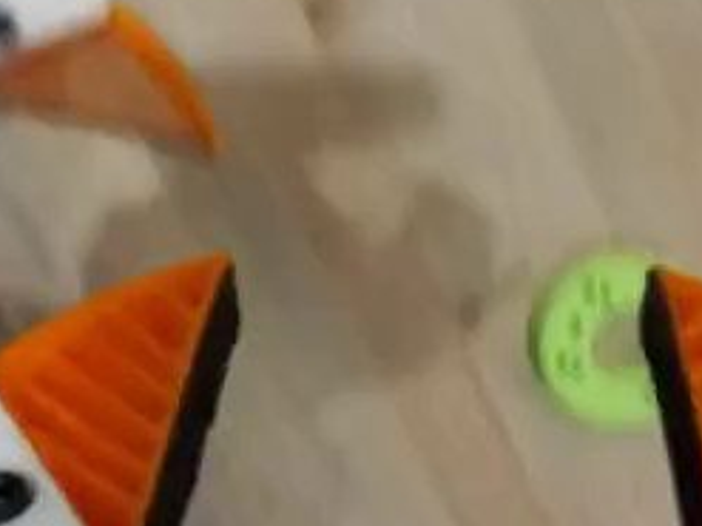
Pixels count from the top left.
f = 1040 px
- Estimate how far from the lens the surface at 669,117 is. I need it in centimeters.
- 50.9 centimetres
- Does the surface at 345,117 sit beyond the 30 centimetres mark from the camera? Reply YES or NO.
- YES
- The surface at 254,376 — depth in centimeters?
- 49.5 centimetres
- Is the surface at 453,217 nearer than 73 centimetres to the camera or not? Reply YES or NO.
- YES
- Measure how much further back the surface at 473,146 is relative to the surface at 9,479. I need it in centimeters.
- 35.3 centimetres
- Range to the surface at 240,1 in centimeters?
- 46.3 centimetres
